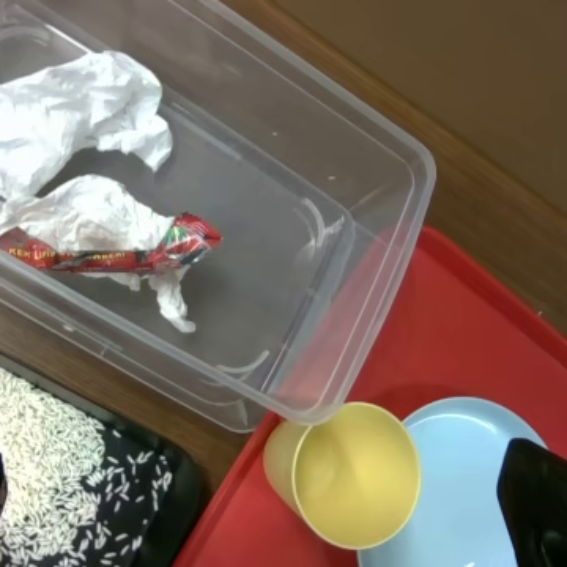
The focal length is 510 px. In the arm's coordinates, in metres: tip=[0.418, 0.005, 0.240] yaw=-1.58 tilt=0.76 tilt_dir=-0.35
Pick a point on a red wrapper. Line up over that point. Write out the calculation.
Red wrapper: at (189, 238)
Where the gripper would land: (135, 430)
Offset right in the picture ≈ 0.019 m
Offset up in the picture ≈ 0.111 m
Picture right, in the arm's axes = (cos(yaw), sin(yaw)) = (cos(-1.58), sin(-1.58)) = (-0.009, -1.000)
Picture up, in the arm's axes = (-sin(yaw), cos(yaw)) = (1.000, -0.009)
Move = offset right × picture right + offset up × picture up = 0.019 × (-0.009, -1.000) + 0.111 × (1.000, -0.009) = (0.111, -0.020) m
Goal = tip + move = (0.418, 0.005) + (0.111, -0.020) = (0.529, -0.015) m
Length of the move = √(0.111² + (-0.020)²) = 0.113 m
Already lined up (within 0.02 m)? 0.113 ≥ 0.02, so no
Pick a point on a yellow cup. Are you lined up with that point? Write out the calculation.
Yellow cup: at (344, 474)
Where the gripper would land: (135, 430)
Offset right in the picture ≈ 0.126 m
Offset up in the picture ≈ -0.026 m
Picture right, in the arm's axes = (cos(yaw), sin(yaw)) = (cos(-1.58), sin(-1.58)) = (-0.009, -1.000)
Picture up, in the arm's axes = (-sin(yaw), cos(yaw)) = (1.000, -0.009)
Move = offset right × picture right + offset up × picture up = 0.126 × (-0.009, -1.000) + (-0.026) × (1.000, -0.009) = (-0.027, -0.126) m
Goal = tip + move = (0.418, 0.005) + (-0.027, -0.126) = (0.391, -0.121) m
Length of the move = √((-0.027)² + (-0.126)²) = 0.129 m
Lined up (within 0.02 m)? 0.129 ≥ 0.02, so no
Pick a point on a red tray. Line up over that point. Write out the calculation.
Red tray: at (466, 345)
Where the gripper would land: (135, 430)
Offset right in the picture ≈ 0.260 m
Offset up in the picture ≈ 0.066 m
Picture right, in the arm's axes = (cos(yaw), sin(yaw)) = (cos(-1.58), sin(-1.58)) = (-0.009, -1.000)
Picture up, in the arm's axes = (-sin(yaw), cos(yaw)) = (1.000, -0.009)
Move = offset right × picture right + offset up × picture up = 0.260 × (-0.009, -1.000) + 0.066 × (1.000, -0.009) = (0.064, -0.261) m
Goal = tip + move = (0.418, 0.005) + (0.064, -0.261) = (0.482, -0.256) m
Length of the move = √(0.064² + (-0.261)²) = 0.269 m
Already lined up (within 0.02 m)? 0.269 ≥ 0.02, so no
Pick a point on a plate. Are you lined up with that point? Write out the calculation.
Plate: at (463, 427)
Where the gripper would land: (135, 430)
Offset right in the picture ≈ 0.249 m
Offset up in the picture ≈ 0.002 m
Picture right, in the arm's axes = (cos(yaw), sin(yaw)) = (cos(-1.58), sin(-1.58)) = (-0.009, -1.000)
Picture up, in the arm's axes = (-sin(yaw), cos(yaw)) = (1.000, -0.009)
Move = offset right × picture right + offset up × picture up = 0.249 × (-0.009, -1.000) + 0.002 × (1.000, -0.009) = (0.000, -0.249) m
Goal = tip + move = (0.418, 0.005) + (0.000, -0.249) = (0.418, -0.244) m
Length of the move = √(0.000² + (-0.249)²) = 0.249 m
Lined up (within 0.02 m)? 0.249 ≥ 0.02, so no
